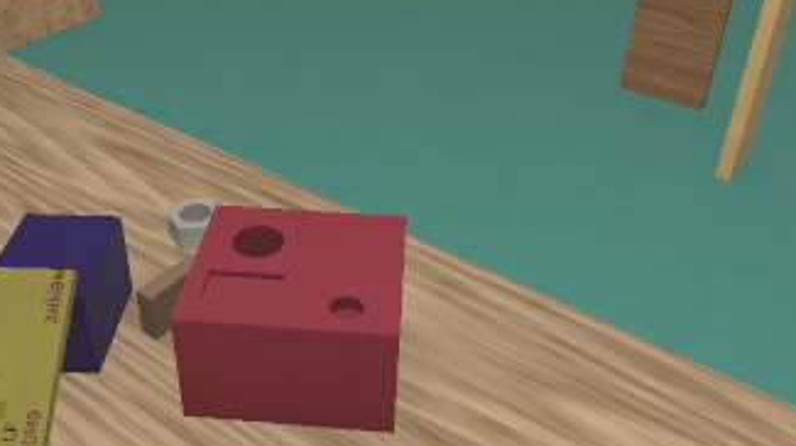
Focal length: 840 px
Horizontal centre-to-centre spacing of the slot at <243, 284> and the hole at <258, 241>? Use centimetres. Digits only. 4.2
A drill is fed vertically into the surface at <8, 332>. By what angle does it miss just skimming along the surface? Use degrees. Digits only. 56
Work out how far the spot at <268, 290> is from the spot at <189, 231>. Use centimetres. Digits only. 16.2
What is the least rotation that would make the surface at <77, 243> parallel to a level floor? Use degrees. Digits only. 0
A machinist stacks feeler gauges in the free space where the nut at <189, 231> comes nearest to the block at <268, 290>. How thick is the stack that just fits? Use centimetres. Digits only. 5.5
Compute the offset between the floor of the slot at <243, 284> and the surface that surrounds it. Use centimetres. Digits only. 0.4
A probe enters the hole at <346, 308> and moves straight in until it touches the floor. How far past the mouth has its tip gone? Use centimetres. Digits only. 0.9
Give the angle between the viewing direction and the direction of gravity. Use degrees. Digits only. 54
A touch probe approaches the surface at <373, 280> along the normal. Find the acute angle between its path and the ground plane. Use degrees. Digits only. 90
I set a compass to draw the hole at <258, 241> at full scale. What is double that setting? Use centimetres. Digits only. 3.3
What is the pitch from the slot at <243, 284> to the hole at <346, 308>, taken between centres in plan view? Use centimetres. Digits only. 6.3
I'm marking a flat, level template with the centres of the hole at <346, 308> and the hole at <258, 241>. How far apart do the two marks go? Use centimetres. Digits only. 8.2
